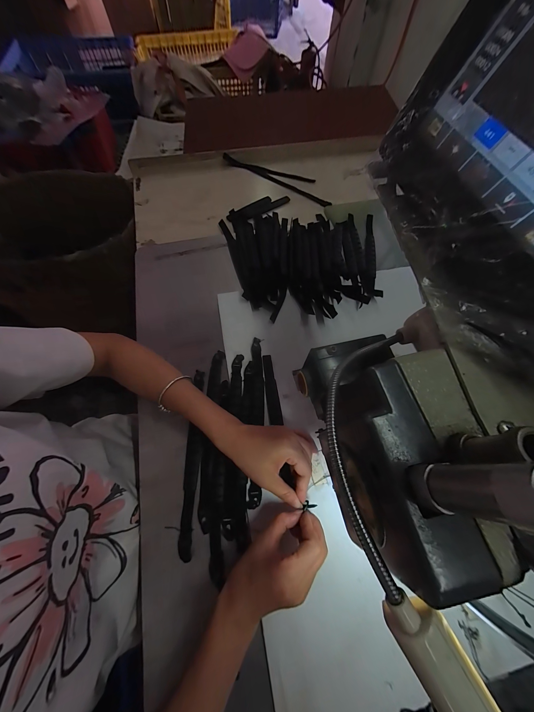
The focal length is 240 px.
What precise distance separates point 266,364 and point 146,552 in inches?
12.28

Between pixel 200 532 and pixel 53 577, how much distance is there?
5.49 inches

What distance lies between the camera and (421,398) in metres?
0.126

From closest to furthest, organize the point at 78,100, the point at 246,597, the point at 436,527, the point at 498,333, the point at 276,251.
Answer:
the point at 436,527 < the point at 498,333 < the point at 246,597 < the point at 276,251 < the point at 78,100

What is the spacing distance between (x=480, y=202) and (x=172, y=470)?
549 mm

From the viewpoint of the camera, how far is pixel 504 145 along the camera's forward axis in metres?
0.131

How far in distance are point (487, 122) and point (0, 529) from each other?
0.406 metres

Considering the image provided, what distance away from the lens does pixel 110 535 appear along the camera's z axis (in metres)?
0.284

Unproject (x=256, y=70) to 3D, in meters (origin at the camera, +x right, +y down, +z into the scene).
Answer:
(-0.081, -2.105, 1.779)

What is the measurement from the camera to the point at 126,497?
0.968 feet

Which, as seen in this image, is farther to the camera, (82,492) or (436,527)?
(82,492)

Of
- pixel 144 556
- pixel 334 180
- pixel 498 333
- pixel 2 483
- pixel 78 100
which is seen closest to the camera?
pixel 498 333

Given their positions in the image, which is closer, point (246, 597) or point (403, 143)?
point (403, 143)

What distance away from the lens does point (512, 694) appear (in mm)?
240

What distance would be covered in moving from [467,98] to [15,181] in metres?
0.975

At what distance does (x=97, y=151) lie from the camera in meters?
0.773

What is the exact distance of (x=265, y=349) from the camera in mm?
393

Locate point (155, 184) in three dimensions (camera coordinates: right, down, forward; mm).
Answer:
(-254, -391, 551)

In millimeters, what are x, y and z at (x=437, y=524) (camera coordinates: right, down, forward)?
(74, 73, 105)

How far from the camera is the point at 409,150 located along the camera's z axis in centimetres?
17.4

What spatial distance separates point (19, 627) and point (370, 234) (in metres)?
0.682

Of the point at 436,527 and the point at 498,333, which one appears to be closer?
the point at 436,527

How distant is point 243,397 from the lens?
0.356 m
